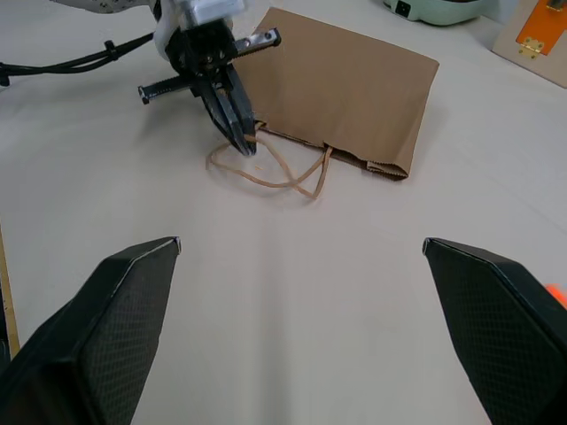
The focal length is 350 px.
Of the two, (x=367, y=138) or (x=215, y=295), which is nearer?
(x=215, y=295)

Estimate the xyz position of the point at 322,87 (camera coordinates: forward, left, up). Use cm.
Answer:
(34.1, -4.3, 12.2)

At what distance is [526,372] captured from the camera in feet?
0.20

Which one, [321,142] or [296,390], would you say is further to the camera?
[321,142]

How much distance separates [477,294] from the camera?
7.5cm

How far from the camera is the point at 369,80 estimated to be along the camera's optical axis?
0.34m

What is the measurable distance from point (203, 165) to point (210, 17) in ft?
0.39

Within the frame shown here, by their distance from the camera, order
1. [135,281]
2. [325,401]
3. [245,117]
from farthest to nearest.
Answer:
1. [245,117]
2. [325,401]
3. [135,281]

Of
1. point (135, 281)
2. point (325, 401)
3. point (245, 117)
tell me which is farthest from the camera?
point (245, 117)

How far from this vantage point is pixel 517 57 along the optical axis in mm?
485

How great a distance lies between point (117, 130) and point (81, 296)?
0.965ft

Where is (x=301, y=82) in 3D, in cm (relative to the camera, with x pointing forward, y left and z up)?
(34.2, -2.2, 12.7)

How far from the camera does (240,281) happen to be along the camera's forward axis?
0.782 feet

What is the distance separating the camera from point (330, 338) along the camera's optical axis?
0.709 feet

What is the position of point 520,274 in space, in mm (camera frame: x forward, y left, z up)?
(70, -49, -12)

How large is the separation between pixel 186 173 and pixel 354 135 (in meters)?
0.16

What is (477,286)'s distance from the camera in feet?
0.25

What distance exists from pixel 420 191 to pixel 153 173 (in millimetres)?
231

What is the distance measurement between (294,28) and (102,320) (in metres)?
0.37

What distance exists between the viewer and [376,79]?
34.4 centimetres

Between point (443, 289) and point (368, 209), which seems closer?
point (443, 289)

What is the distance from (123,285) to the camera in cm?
6.7
